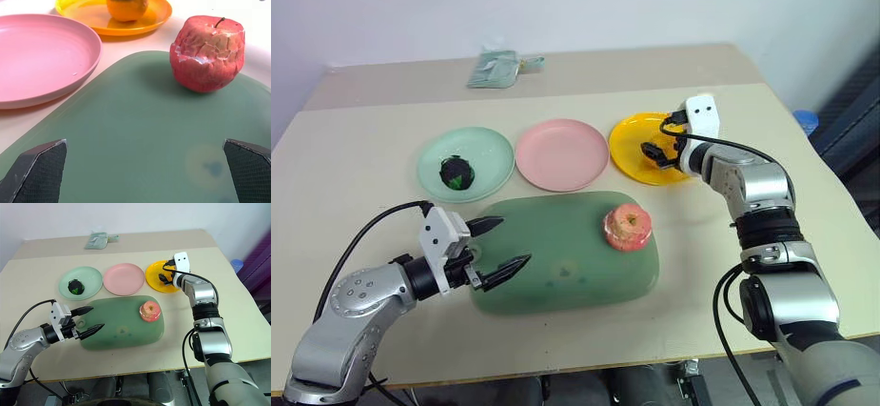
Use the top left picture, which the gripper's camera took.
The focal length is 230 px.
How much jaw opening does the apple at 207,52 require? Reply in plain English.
Looks like 0.074 m.
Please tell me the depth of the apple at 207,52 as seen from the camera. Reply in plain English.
Close to 0.212 m.
